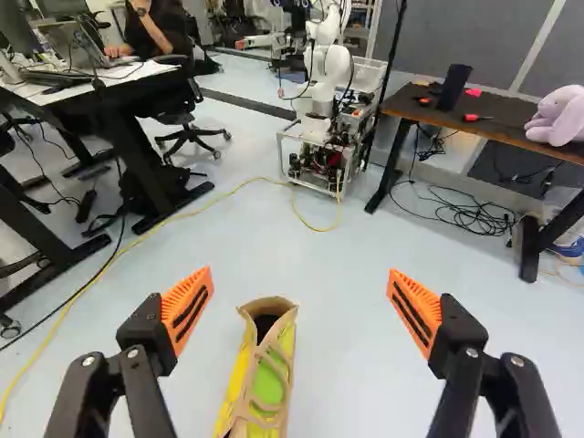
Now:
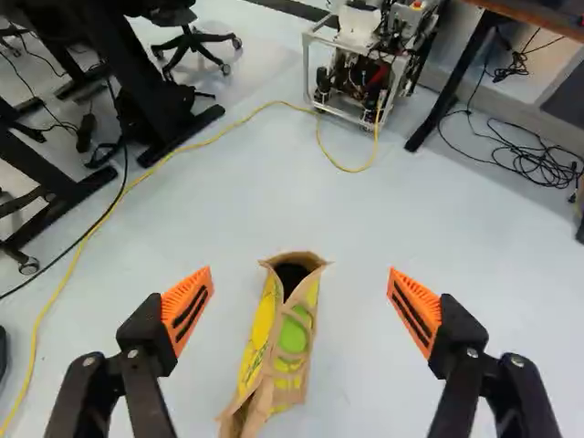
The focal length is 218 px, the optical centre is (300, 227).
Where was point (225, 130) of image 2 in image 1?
[214, 202]
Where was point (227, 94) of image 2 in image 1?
[217, 173]
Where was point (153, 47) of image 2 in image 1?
[157, 138]
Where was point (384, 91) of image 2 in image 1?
[339, 170]
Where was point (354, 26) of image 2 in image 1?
[312, 129]
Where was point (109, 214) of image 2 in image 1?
[98, 277]
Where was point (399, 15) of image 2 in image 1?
[344, 120]
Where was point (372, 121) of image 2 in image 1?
[335, 191]
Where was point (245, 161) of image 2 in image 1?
[230, 225]
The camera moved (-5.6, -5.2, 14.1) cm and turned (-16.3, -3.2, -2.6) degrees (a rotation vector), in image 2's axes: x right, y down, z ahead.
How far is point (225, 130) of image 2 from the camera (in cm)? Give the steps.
In image 1: (214, 202)
Lens distortion: small
Corrected for the turn = (214, 202) rotated by (16.3, 3.2, 2.6) degrees = (224, 132)
Shift in y = 132 − 130 = 2 px, too small to triangulate
Depth by eye ≈ 130.3 cm
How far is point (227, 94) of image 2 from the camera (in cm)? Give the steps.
In image 1: (217, 173)
Lens distortion: small
Corrected for the turn = (217, 173) rotated by (16.3, 3.2, 2.6) degrees = (226, 98)
Shift in y = 98 − 94 = 4 px, too small to triangulate
Depth by eye ≈ 147.0 cm
